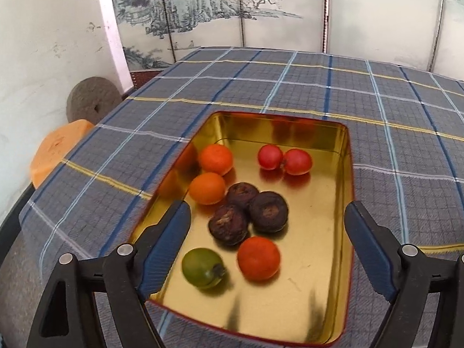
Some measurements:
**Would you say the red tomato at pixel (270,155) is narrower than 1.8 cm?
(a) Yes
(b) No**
b

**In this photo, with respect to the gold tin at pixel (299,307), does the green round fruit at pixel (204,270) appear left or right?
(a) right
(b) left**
b

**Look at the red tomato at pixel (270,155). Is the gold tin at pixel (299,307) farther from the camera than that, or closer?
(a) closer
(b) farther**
a

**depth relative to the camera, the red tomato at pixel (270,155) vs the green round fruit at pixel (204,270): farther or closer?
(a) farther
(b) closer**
a

